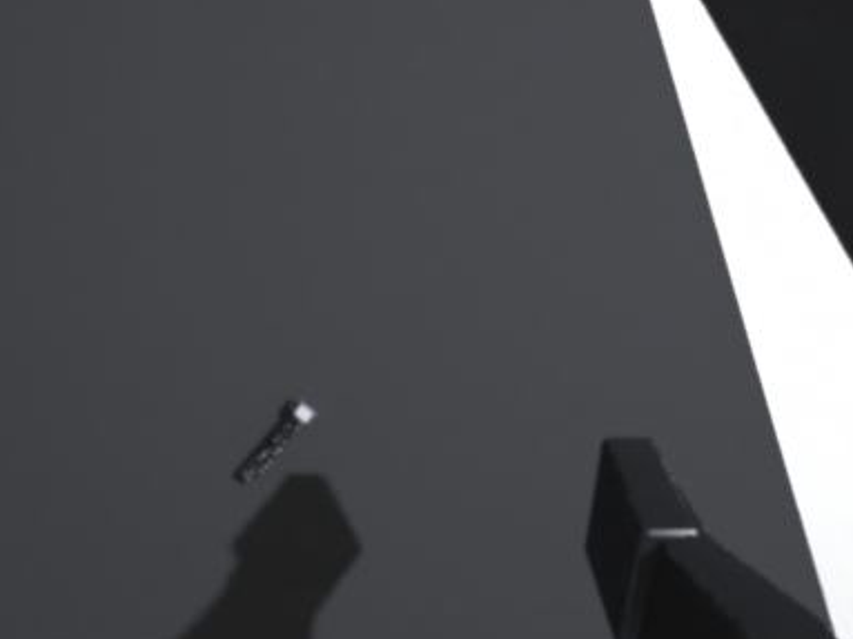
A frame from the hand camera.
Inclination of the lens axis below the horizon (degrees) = 81
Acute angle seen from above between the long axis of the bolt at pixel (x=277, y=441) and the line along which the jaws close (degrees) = 49
